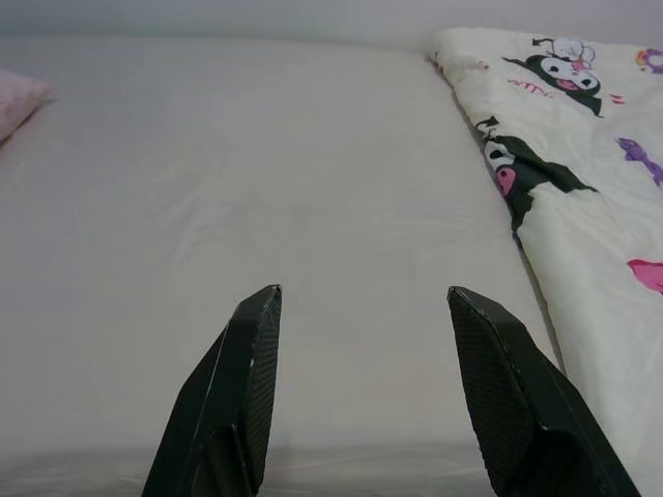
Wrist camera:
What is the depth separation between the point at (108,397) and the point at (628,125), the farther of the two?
by 37.5 centimetres

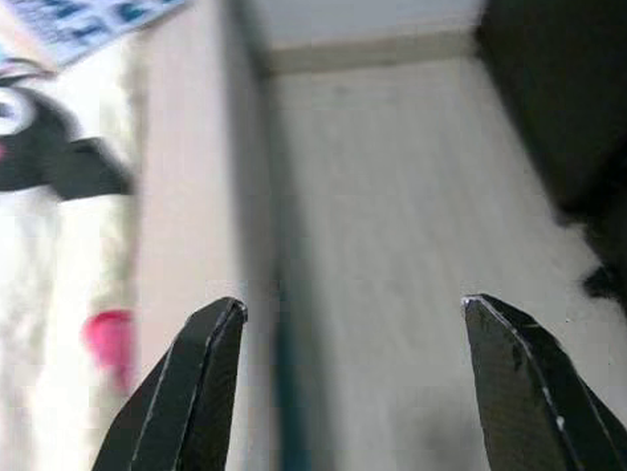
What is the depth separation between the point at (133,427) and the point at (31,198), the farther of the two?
by 38.1 centimetres

